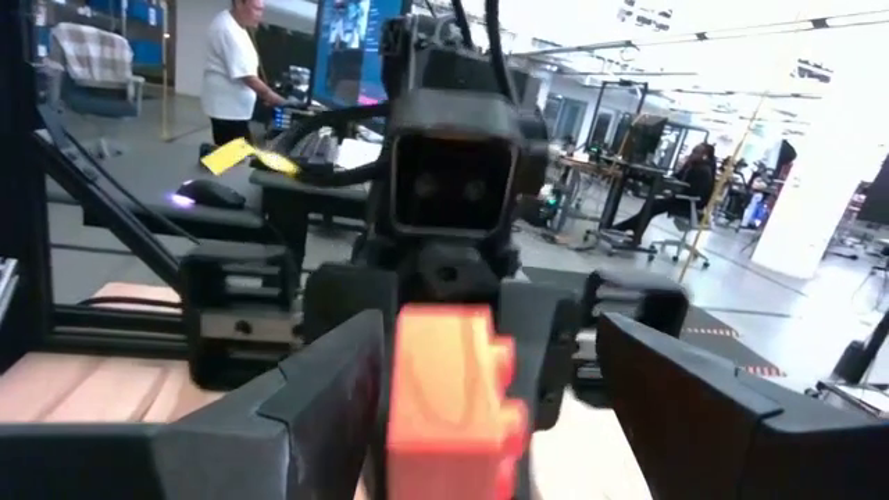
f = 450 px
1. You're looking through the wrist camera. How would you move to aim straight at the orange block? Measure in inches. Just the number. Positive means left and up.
+0.4, -0.1
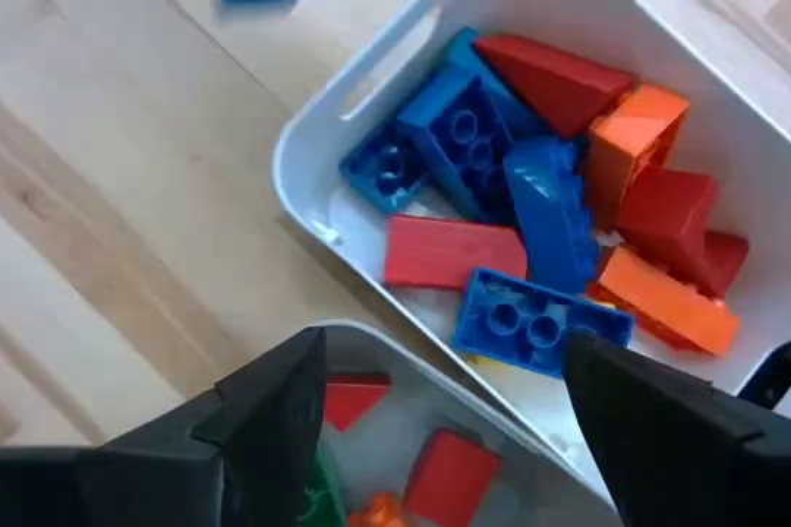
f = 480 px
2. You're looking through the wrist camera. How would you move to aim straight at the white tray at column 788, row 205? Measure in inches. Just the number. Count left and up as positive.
-5.4, +0.5
